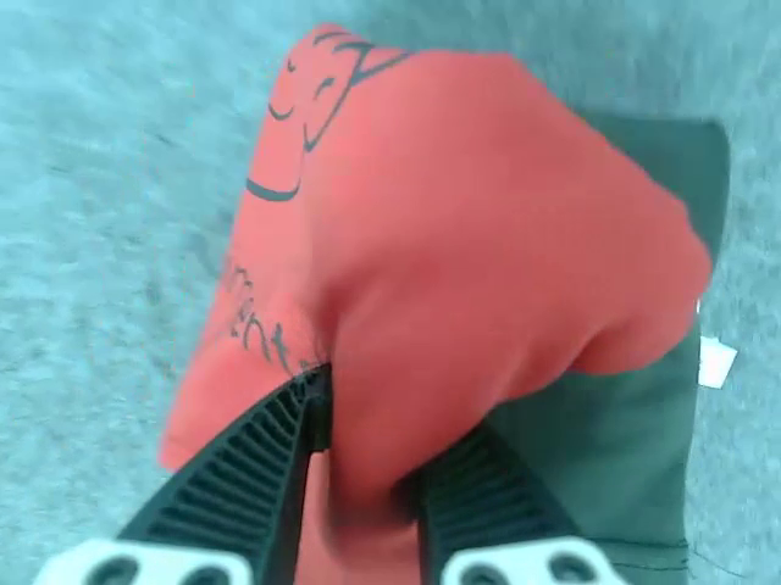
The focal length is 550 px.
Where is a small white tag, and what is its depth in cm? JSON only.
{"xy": [719, 361], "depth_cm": 26.6}
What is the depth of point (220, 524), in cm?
8.3
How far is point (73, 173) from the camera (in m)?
0.252
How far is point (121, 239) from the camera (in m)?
0.254
